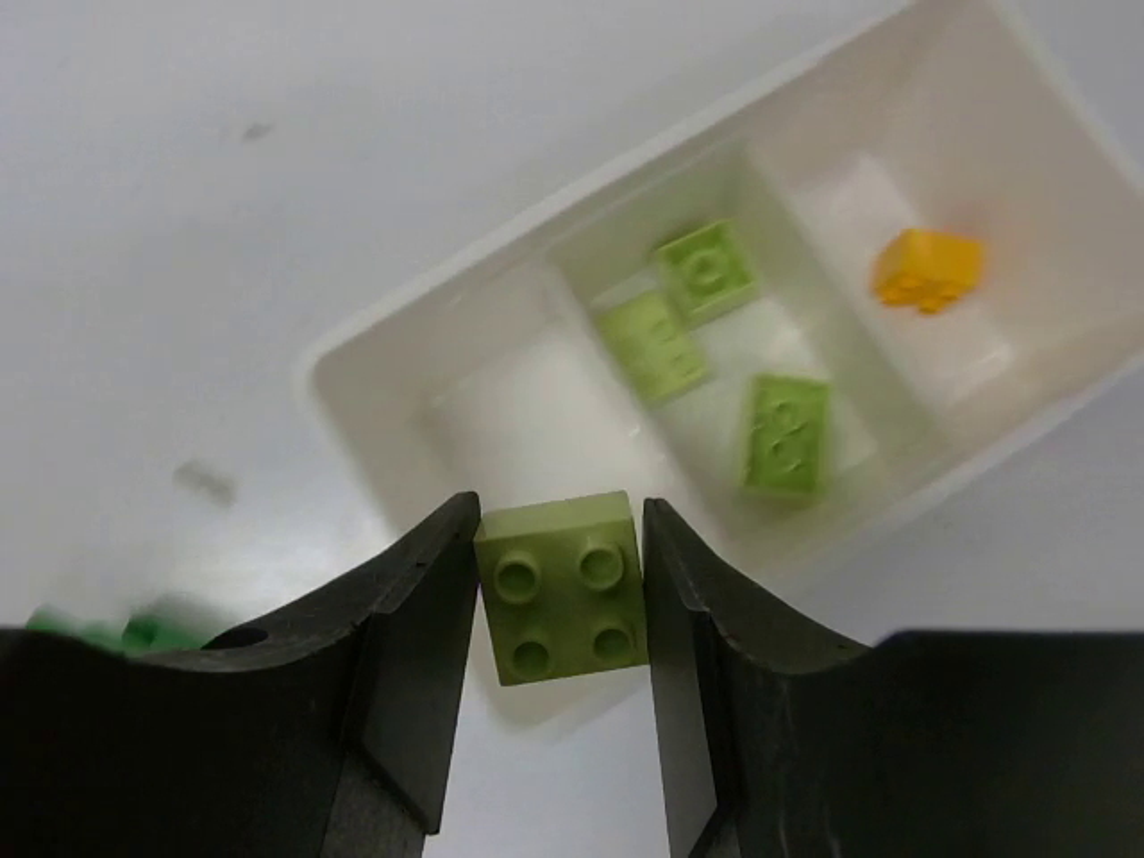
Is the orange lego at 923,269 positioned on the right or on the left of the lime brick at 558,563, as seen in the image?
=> Right
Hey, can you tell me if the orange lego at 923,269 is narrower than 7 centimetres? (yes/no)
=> Yes
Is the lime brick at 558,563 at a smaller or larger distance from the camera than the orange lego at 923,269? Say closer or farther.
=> Closer
